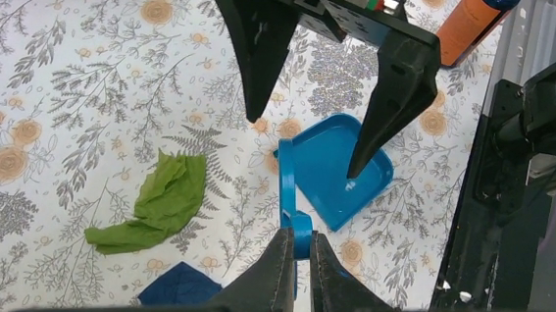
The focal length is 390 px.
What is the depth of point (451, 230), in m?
0.507
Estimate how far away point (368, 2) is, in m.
0.177
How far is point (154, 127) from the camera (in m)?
0.470
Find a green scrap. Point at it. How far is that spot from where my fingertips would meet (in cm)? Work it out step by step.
Where the fingertips would meet: at (302, 240), depth ≈ 14.9 cm
Green scrap: at (173, 190), depth ≈ 44.6 cm
Ahead = object depth - fingertip depth = 44.6 - 14.9 = 29.7 cm
Right of the fingertips ≈ -15.3 cm
Down from the fingertips ≈ -2.2 cm
Total distance = √(ahead² + right² + down²) = √(29.7² + (-15.3)² + (-2.2)²) = 33.5 cm
